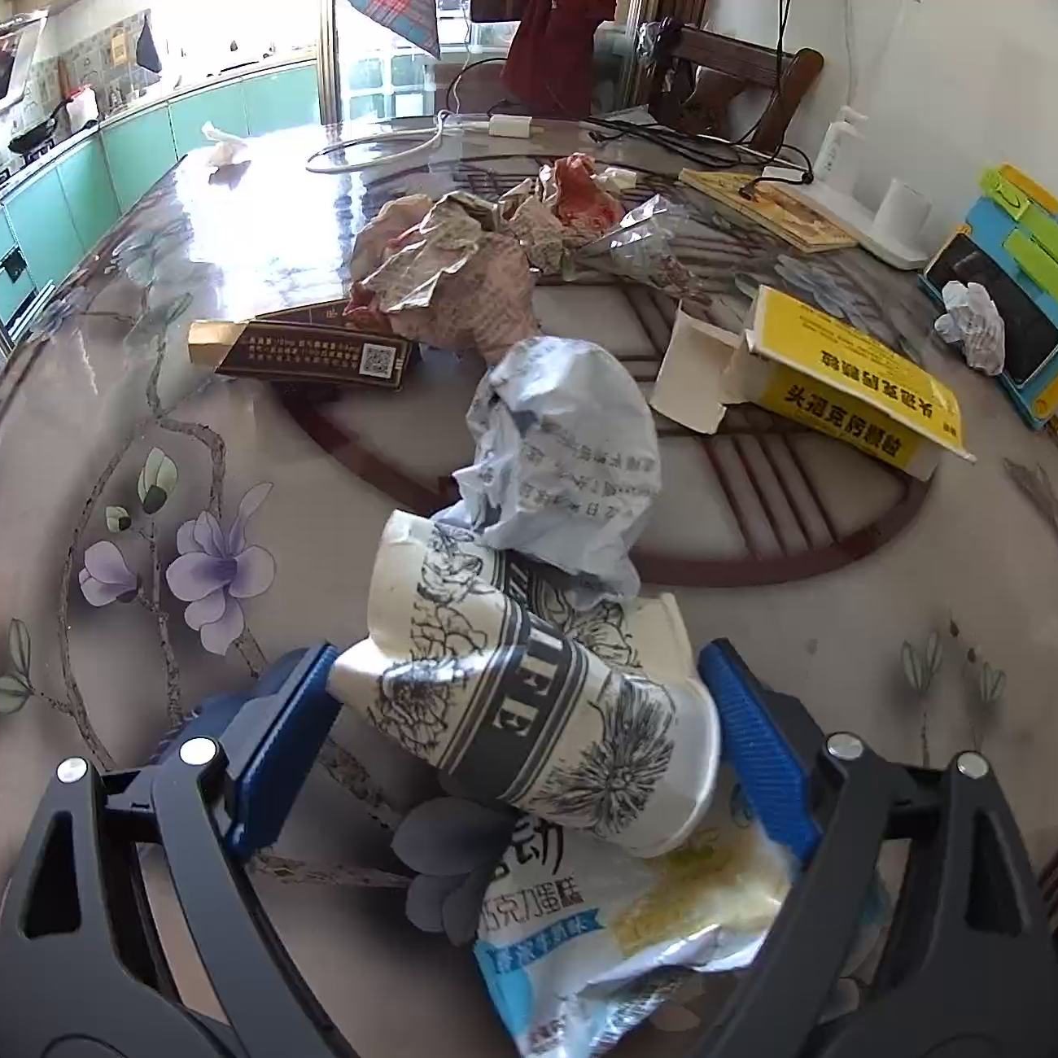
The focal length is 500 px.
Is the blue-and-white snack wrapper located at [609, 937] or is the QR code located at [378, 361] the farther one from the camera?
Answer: QR code
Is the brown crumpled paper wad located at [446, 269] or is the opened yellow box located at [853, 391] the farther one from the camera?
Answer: opened yellow box
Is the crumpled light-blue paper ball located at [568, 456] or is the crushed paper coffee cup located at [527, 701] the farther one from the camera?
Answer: crumpled light-blue paper ball
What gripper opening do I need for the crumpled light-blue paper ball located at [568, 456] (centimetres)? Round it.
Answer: 5
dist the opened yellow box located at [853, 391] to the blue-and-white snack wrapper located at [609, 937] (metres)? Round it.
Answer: 0.19
